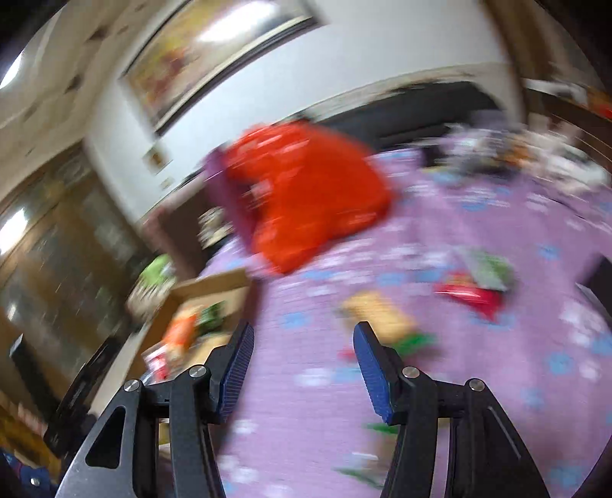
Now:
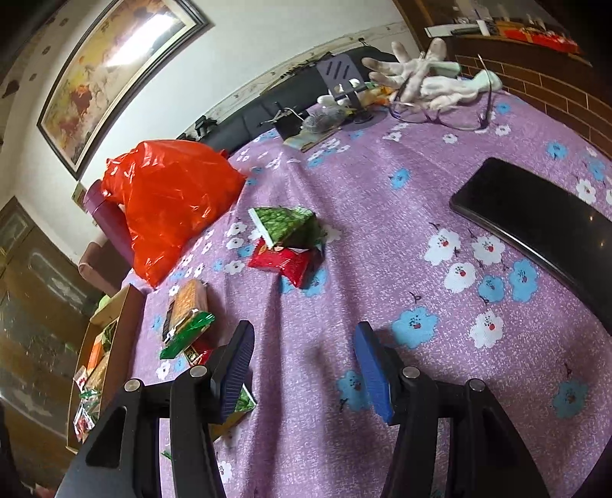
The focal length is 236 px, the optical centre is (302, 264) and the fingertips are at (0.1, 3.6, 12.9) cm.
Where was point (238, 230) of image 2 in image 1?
[412, 251]
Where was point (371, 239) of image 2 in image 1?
[540, 297]
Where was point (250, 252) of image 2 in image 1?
[434, 278]
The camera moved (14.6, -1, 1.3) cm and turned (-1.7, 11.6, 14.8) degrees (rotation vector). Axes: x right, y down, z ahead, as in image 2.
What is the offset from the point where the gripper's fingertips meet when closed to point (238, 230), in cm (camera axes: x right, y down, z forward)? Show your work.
Same point in image 1: (412, 251)
Lens distortion: too large to triangulate
Depth by eye ≈ 26.9 cm
Right of the camera ≈ -7.6 cm
Down from the camera ≈ -4.0 cm
From the fingertips = (right, down, depth) − fingertips = (-7.6, -4.0, 26.9) − (0.1, 3.6, 12.9) = (-7.7, -7.6, 14.0) cm
Would closing now pinch that exact spot? no
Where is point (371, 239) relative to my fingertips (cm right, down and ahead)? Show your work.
Same point in image 1: (540, 297)
Lens distortion: too large to triangulate
Depth by eye ≈ 16.7 cm
Right of the camera ≈ 5.1 cm
Down from the camera ≈ -1.8 cm
From the fingertips = (right, down, depth) − fingertips = (5.1, -1.8, 16.7) − (0.1, 3.6, 12.9) = (5.0, -5.4, 3.8) cm
Would closing now pinch that exact spot? no
